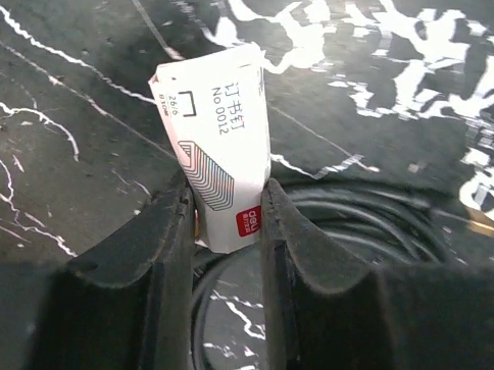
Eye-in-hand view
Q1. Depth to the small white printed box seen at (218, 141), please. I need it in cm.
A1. 12.1 cm

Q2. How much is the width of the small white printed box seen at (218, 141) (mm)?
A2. 26 mm

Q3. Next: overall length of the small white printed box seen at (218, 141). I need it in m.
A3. 0.057 m

